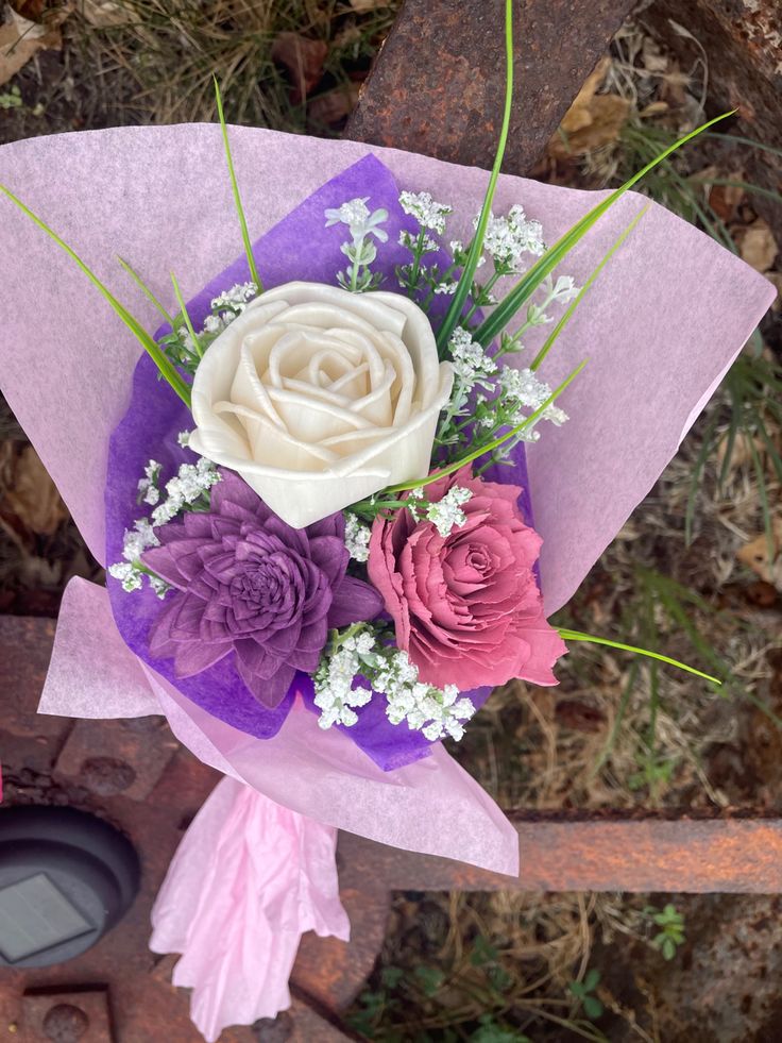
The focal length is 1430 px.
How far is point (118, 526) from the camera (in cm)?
73.0
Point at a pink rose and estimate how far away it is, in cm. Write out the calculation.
Pixel: (465, 590)
Opposite edges: (425, 488), (508, 679)
Span in pixels = √((508 − 425)² + (679 − 488)²) = 208 px
True span ≈ 10.2 cm
Depth = focal length × true span / span in pixels = 1430 × 10.2 / 208 = 70.1 cm
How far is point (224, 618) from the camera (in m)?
0.675
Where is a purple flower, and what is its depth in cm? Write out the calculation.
Pixel: (253, 591)
Opposite edges: (145, 561), (376, 612)
Span in pixels = √((376 − 145)² + (612 − 561)²) = 237 px
True span ≈ 11.4 cm
Depth = focal length × true span / span in pixels = 1430 × 11.4 / 237 = 68.8 cm
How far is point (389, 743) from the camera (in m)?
0.746
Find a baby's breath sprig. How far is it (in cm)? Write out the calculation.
Pixel: (387, 679)
Opposite edges: (321, 656), (465, 720)
Span in pixels = √((465 − 321)² + (720 − 656)²) = 158 px
True span ≈ 7.8 cm
Depth = focal length × true span / span in pixels = 1430 × 7.8 / 158 = 70.6 cm
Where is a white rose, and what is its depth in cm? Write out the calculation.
Pixel: (321, 398)
Opposite edges: (191, 436), (448, 364)
Span in pixels = √((448 − 191)² + (436 − 364)²) = 267 px
True span ≈ 12.1 cm
Depth = focal length × true span / span in pixels = 1430 × 12.1 / 267 = 64.8 cm
